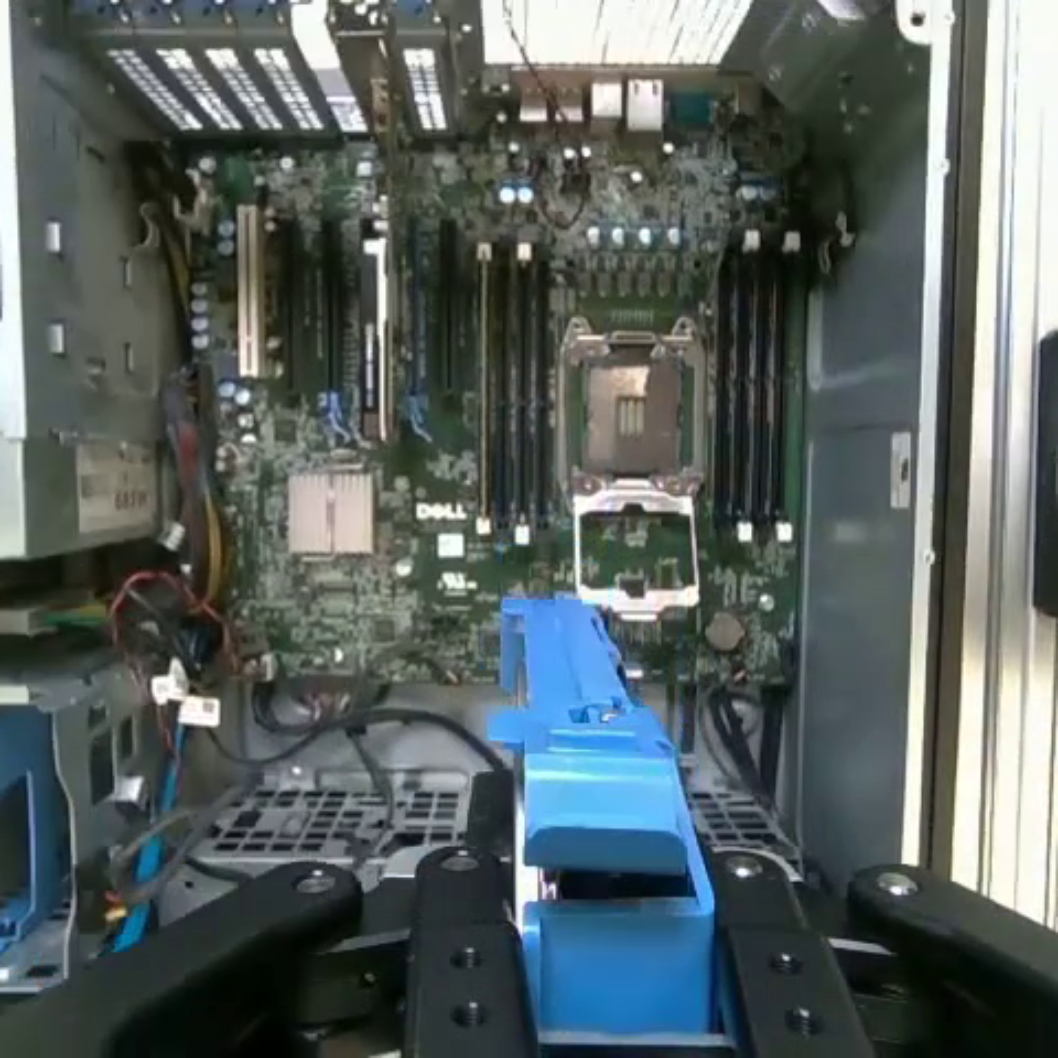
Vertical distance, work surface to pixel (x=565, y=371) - 16 millimeters
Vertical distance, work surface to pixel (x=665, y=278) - 17 millimeters
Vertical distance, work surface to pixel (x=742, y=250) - 21 millimeters
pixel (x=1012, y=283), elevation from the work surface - 0 millimeters
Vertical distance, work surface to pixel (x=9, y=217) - 154 millimeters
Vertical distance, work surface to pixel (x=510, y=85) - 35 millimeters
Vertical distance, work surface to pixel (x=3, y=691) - 145 millimeters
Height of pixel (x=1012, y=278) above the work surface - 0 millimeters
